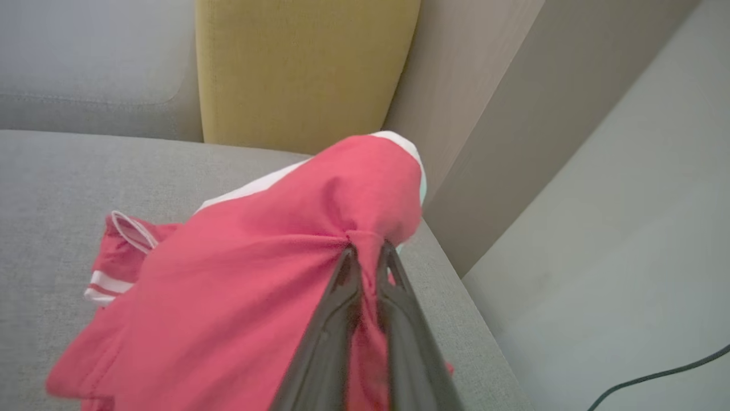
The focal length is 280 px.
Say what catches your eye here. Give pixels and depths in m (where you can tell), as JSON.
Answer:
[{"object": "grey sofa cushion", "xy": [51, 188], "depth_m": 0.228}, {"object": "garment", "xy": [239, 285]}]

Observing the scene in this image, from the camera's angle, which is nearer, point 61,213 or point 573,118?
point 61,213

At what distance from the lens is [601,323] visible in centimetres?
44.1

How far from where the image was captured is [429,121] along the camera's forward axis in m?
0.437

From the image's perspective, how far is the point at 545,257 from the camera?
20.50 inches

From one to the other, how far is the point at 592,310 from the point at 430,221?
0.302 metres

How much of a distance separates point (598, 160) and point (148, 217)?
603 mm

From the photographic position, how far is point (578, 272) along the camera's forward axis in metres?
0.470

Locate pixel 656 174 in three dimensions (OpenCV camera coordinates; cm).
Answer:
(40.5, -7.5, 37.4)

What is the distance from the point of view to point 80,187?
9.39 inches

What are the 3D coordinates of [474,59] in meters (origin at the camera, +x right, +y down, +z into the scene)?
(0.140, -0.219, 0.358)

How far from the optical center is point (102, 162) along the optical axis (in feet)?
0.893

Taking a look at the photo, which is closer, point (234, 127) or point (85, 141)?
point (85, 141)

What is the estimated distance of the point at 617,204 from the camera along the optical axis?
1.372 feet

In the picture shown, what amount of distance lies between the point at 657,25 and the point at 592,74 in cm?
9.4

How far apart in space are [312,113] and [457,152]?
0.234 meters

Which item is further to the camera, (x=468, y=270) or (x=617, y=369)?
(x=468, y=270)

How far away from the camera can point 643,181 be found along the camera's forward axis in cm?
38.8
